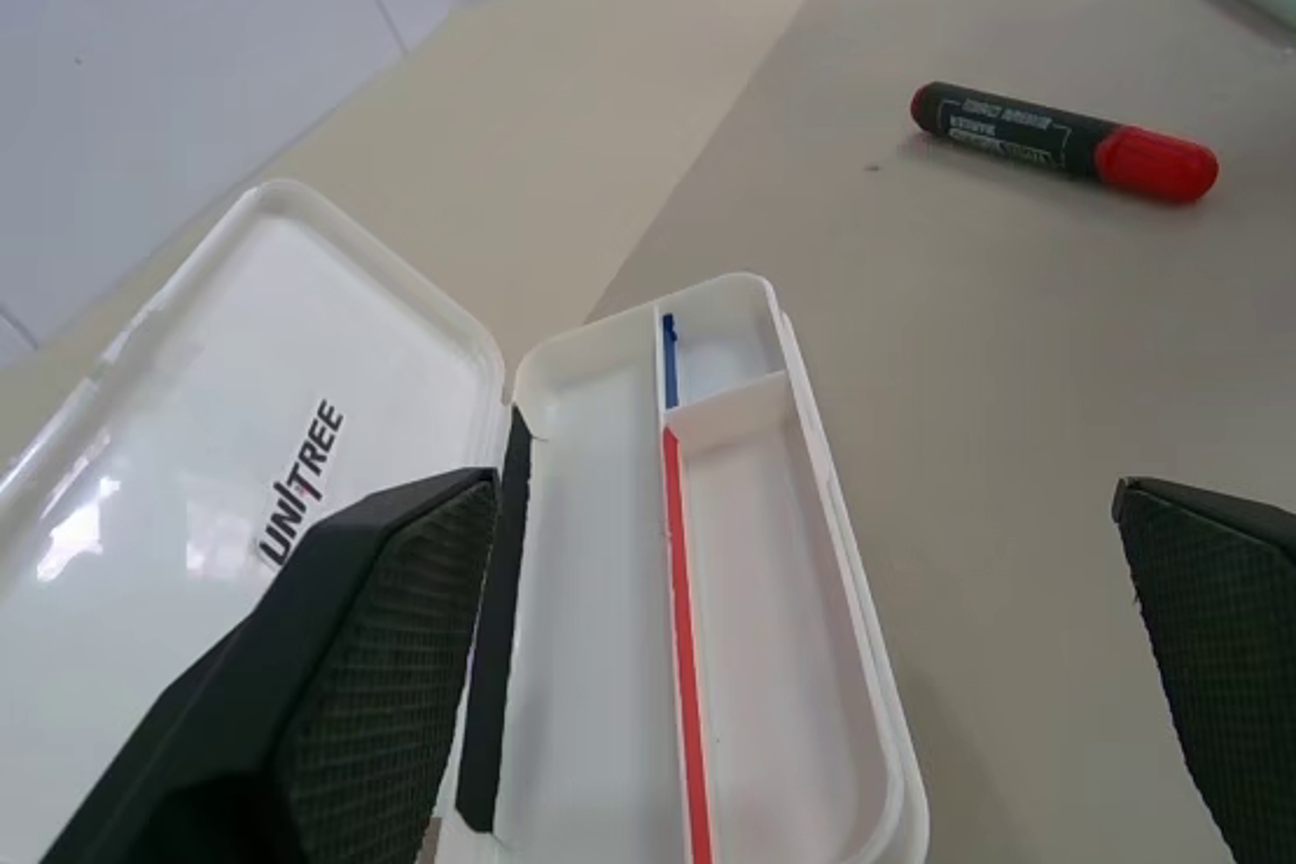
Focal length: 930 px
**Question:** 4 centimeters wide hole, the red marker near (1154, 164) pass or not
Answer yes or no.
**Answer:** Yes

**Question:** How far does the camera sit from the lid near (297, 374)? Reply in plain English.
**Answer:** Relative to the camera, the lid near (297, 374) sits at a depth of 22.1 centimeters.

**Question:** How far does the camera sit from the red marker near (1154, 164)? Reply in plain English.
**Answer:** Relative to the camera, the red marker near (1154, 164) sits at a depth of 27.0 centimeters.

**Question:** Using depth, how far is the lid near (297, 374) from the red marker near (1154, 164)? Reply in plain English.
**Answer:** Taking depth into account, the lid near (297, 374) and the red marker near (1154, 164) are 24.2 centimeters apart.

